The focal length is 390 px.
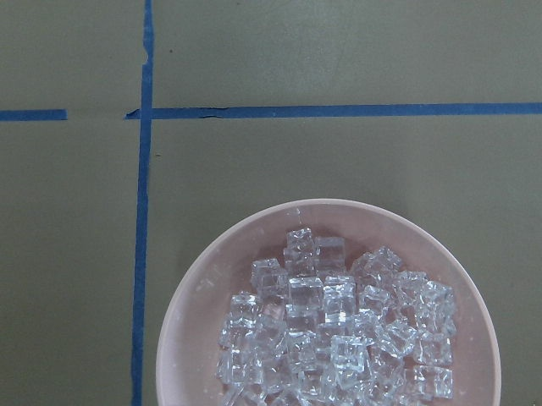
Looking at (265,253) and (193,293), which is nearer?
(193,293)

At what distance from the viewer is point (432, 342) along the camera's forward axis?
27.1 centimetres

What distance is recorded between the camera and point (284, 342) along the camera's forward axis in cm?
28.6

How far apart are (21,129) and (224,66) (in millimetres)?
193

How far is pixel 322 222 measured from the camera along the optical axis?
27.3 centimetres

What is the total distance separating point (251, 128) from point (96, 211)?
155mm

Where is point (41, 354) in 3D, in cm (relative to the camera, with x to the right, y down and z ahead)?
(-19.9, 13.2, 33.6)

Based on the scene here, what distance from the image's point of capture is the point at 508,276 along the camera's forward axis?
0.331 meters

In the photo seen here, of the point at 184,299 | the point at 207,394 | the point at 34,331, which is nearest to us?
the point at 184,299

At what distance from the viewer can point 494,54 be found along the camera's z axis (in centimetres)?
34.8

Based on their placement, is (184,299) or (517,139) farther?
(517,139)

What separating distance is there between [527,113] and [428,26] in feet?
0.380

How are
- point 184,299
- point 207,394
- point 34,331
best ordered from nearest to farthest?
point 184,299, point 207,394, point 34,331

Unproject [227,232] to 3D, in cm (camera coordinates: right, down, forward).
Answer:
(-2.8, 1.9, 24.1)

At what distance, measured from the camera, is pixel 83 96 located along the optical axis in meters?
0.355

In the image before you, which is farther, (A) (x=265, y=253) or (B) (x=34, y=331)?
(B) (x=34, y=331)

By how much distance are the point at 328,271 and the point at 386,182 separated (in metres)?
0.098

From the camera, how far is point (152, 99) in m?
0.353

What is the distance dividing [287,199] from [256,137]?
62mm

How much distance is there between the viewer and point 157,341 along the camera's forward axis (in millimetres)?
333

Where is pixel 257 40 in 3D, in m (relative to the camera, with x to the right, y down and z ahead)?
(-0.013, -0.147, 0.355)

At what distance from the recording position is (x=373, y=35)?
1.156ft

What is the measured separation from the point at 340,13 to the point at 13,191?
0.335 meters
